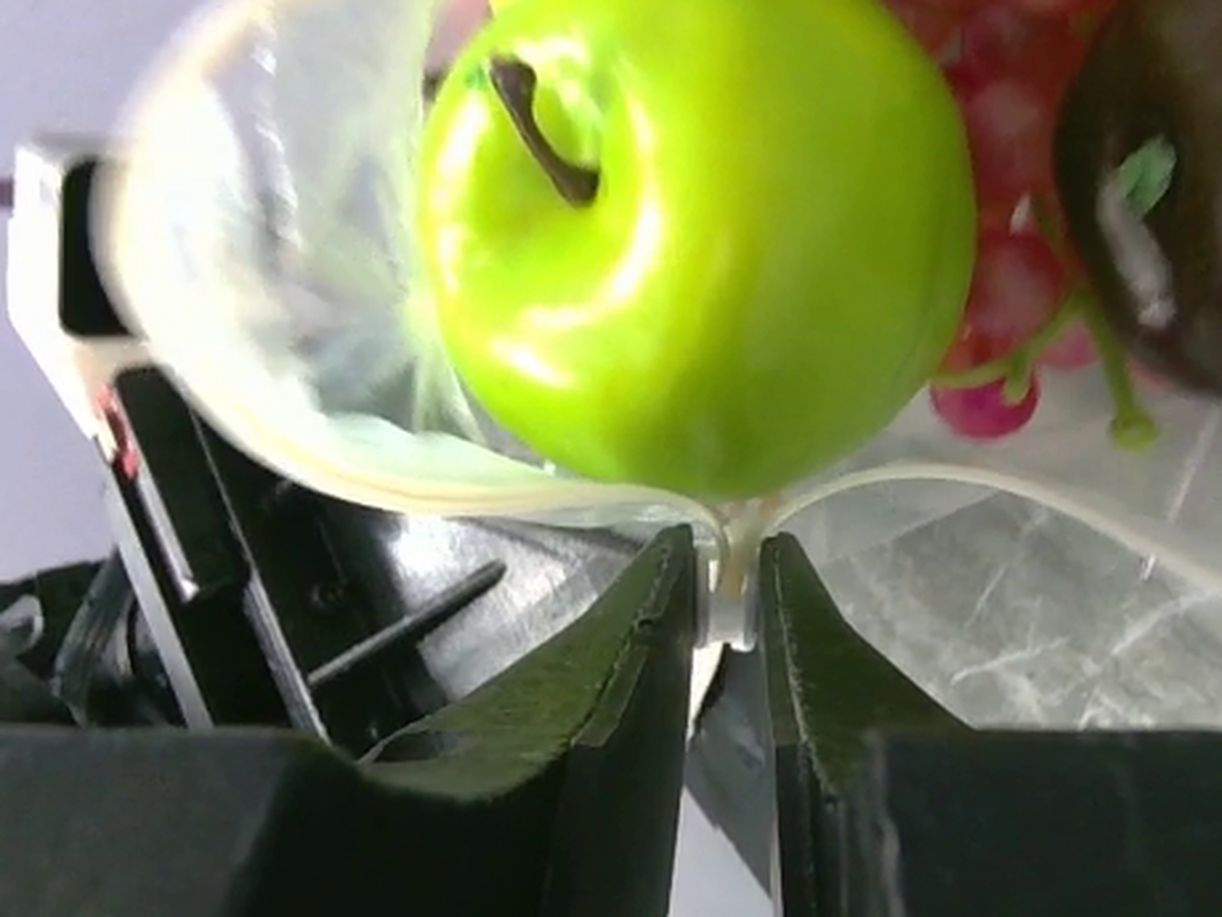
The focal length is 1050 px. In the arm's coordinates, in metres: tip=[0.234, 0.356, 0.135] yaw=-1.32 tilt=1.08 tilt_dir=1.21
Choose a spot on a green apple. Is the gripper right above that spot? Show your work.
Green apple: at (699, 219)
Where the gripper would land: (737, 551)
Offset right in the picture ≈ 0.010 m (measured in the arm's xy plane; from this camera angle, the point appears left of the landing spot)
Offset up in the picture ≈ 0.049 m
Picture right, in the arm's axes = (cos(yaw), sin(yaw)) = (cos(-1.32), sin(-1.32)) = (0.248, -0.969)
Picture up, in the arm's axes = (-sin(yaw), cos(yaw)) = (0.969, 0.248)
Move = offset right × picture right + offset up × picture up = 0.010 × (0.248, -0.969) + 0.049 × (0.969, 0.248) = (0.050, 0.002) m
New position = tip + move = (0.234, 0.356) + (0.050, 0.002) = (0.284, 0.358) m
Distance to move = √(0.050² + 0.002²) = 0.050 m
Lined up (within 0.02 m)? 0.050 ≥ 0.02, so no
